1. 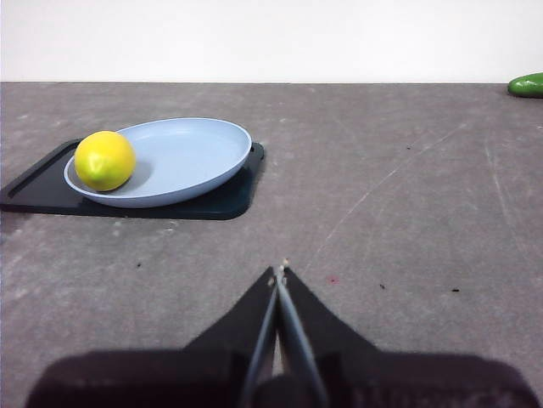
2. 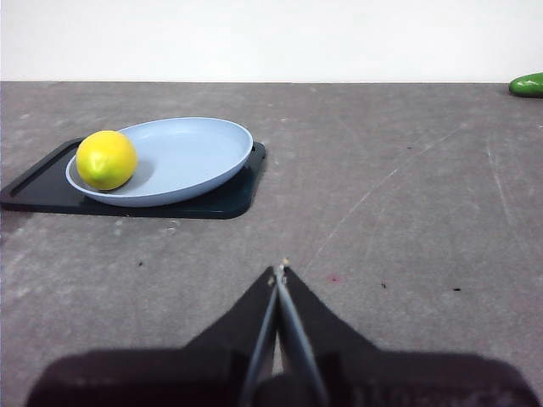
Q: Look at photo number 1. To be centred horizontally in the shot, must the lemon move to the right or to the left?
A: right
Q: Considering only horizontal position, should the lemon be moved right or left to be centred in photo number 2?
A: right
